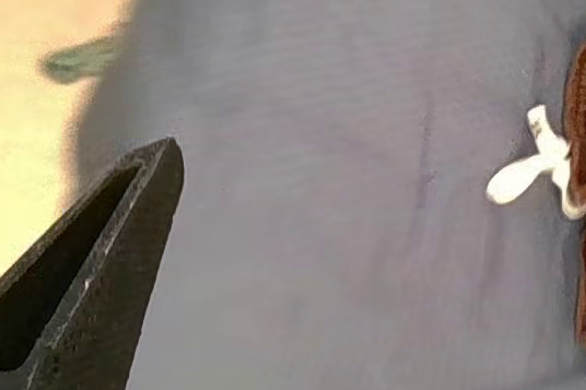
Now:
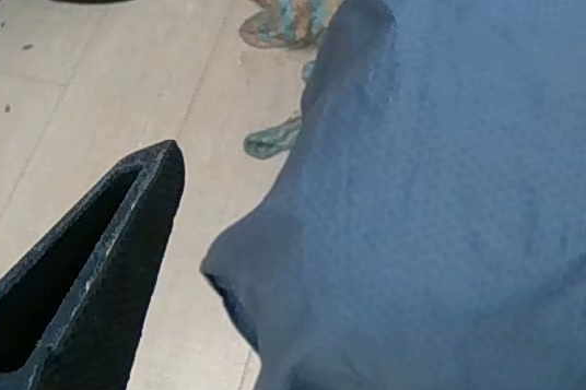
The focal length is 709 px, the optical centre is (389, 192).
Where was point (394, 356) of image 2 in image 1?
out of view
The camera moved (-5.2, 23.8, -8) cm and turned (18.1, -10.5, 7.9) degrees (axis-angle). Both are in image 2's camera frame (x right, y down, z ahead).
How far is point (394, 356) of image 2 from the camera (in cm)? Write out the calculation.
Same point in image 1: out of view, so can't triangulate
Depth ≈ 40.6 cm
